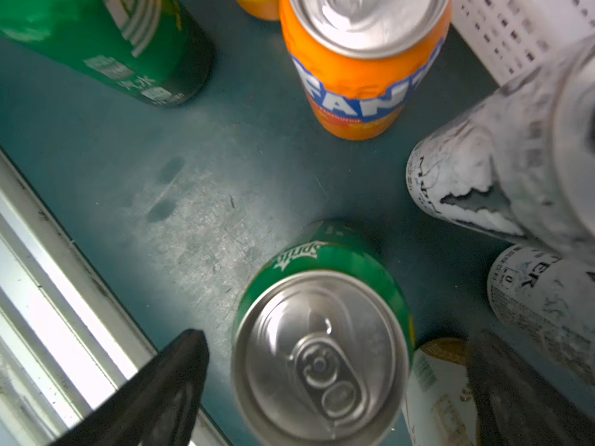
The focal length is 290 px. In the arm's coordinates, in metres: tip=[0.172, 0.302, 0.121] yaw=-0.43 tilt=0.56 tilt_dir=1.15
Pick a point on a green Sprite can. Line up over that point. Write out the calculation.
Green Sprite can: at (321, 356)
Spot straight below the gripper: (332, 349)
Offset right in the image ≈ -0.004 m
Offset up in the image ≈ 0.001 m
Image right, in the arm's axes = (cos(yaw), sin(yaw)) = (cos(-0.43), sin(-0.43)) = (0.909, -0.417)
Image up, in the arm's axes = (-sin(yaw), cos(yaw)) = (0.417, 0.909)
Move = offset right * image right + offset up * image up = -0.004 * (0.909, -0.417) + 0.001 * (0.417, 0.909) = (-0.003, 0.003) m
Goal = tip + move = (0.172, 0.302) + (-0.003, 0.003) = (0.169, 0.305) m
Distance to move = sqrt((-0.003)^2 + 0.003^2) = 0.004 m
Already lined up (within 0.02 m)? 0.004 < 0.02, so yes
